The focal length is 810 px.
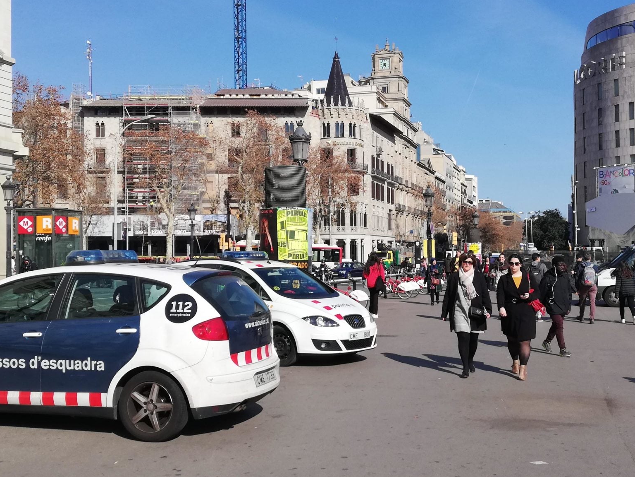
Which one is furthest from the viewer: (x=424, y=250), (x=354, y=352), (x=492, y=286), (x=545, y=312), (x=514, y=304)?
(x=424, y=250)

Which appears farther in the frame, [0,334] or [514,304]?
[514,304]

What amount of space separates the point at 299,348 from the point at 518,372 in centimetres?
327

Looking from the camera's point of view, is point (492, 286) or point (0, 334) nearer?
point (0, 334)

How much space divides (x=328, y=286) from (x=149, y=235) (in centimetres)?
5886

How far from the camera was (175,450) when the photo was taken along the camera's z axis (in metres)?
7.25

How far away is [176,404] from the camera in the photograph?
7.38m

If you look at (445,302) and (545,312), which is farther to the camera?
(545,312)

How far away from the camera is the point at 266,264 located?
521 inches

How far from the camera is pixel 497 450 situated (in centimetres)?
724

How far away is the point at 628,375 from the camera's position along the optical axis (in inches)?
460

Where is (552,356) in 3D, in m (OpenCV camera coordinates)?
(4.13, 2.07, 14.03)

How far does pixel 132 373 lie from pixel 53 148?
4881 centimetres

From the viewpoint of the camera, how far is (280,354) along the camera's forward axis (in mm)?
12494

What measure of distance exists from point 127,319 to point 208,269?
103 cm

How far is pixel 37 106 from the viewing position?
52.7 m

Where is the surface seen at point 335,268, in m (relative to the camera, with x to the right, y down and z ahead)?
(1.02, 1.69, 45.03)

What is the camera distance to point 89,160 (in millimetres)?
73713

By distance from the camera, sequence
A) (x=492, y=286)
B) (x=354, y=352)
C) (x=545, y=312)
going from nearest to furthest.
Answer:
(x=354, y=352) < (x=545, y=312) < (x=492, y=286)

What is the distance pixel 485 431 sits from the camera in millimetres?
8035

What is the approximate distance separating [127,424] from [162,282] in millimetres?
1338

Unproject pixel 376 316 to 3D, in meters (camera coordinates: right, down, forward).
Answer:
(1.63, 2.16, 22.24)

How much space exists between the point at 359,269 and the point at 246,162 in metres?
19.8
